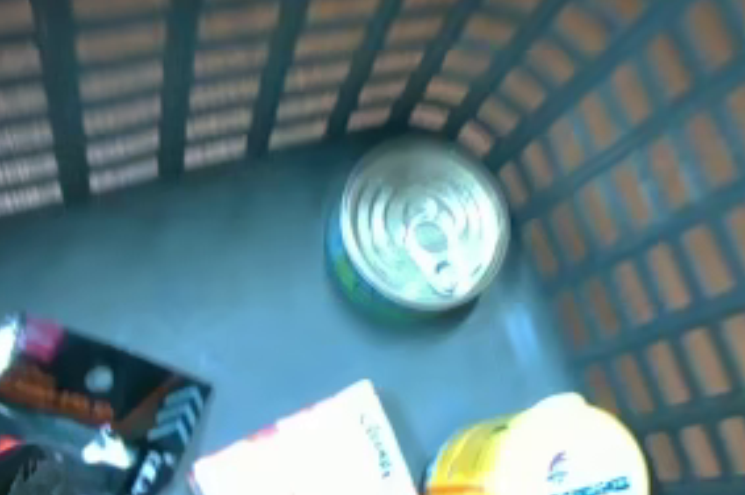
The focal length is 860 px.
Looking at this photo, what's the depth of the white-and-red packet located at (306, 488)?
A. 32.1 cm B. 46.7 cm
A
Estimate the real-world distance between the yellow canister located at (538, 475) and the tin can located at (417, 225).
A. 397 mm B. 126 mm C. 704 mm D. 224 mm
B
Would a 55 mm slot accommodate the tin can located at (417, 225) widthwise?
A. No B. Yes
A
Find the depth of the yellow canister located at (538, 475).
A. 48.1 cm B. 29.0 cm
B
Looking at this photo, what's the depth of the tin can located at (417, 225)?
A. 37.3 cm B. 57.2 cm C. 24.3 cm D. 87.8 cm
A
